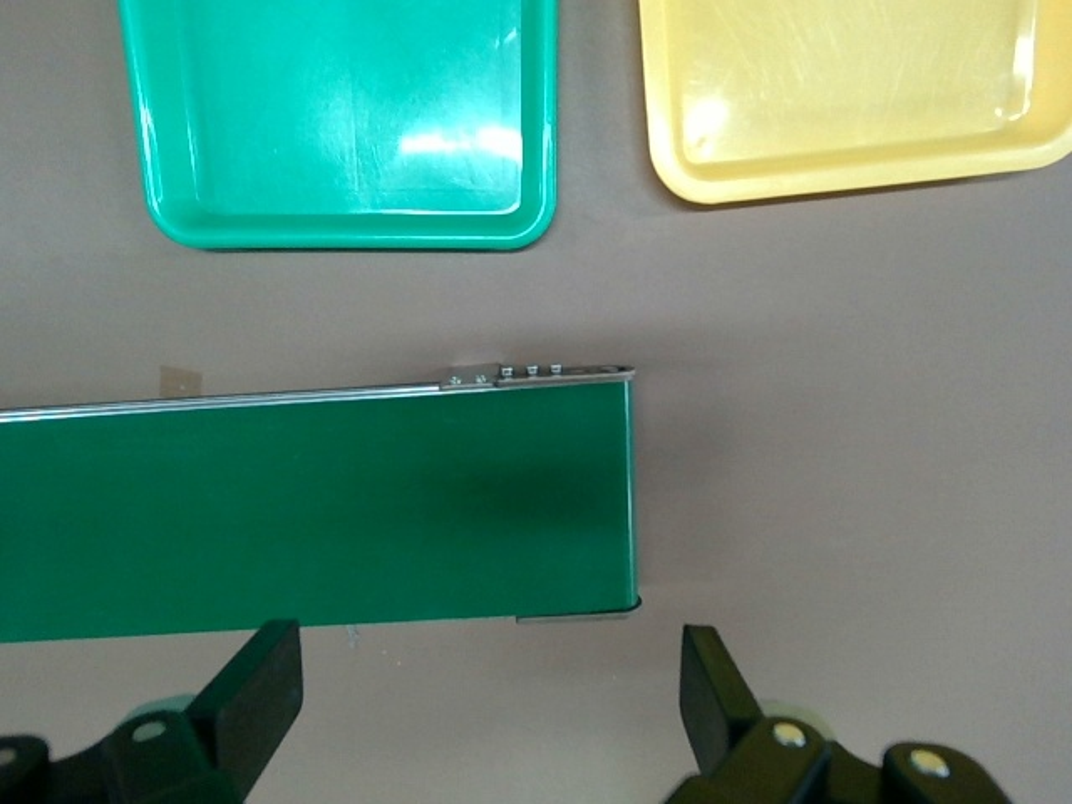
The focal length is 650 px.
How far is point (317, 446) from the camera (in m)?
0.389
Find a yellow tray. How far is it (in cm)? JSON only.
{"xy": [838, 166], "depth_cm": 39.6}
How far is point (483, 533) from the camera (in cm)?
40.3
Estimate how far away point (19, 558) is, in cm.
40.8
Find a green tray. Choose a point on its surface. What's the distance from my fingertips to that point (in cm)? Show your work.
Where the fingertips would meet: at (497, 641), depth ≈ 16.4 cm
Green tray: at (335, 218), depth ≈ 41.7 cm
Forward = object depth - fingertip depth = 41.7 - 16.4 = 25.3 cm
Right of the fingertips ≈ -12.1 cm
Down from the fingertips ≈ -18.0 cm
Straight-line distance = √(forward² + right² + down²) = √(25.3² + (-12.1)² + (-18.0)²) = 33.3 cm
